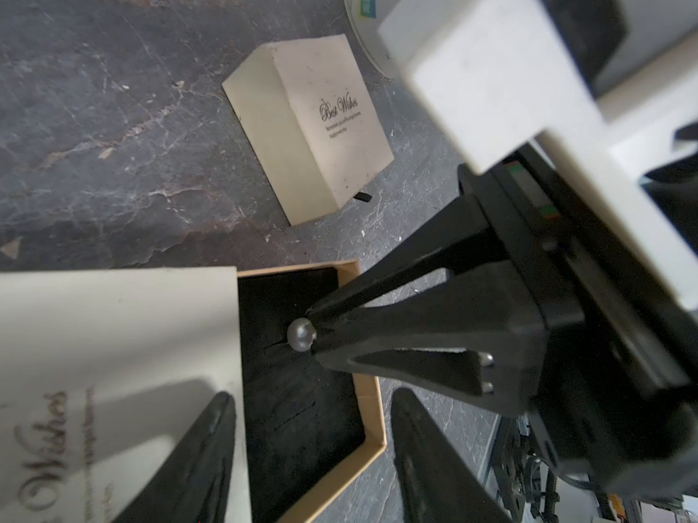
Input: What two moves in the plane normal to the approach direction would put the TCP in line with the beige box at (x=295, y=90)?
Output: left by 0.7 cm, then up by 7.6 cm
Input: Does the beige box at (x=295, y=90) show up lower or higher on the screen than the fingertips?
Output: higher
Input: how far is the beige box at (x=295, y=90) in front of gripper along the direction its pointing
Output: 9.9 cm
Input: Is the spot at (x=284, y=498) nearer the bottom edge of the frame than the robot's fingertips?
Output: yes
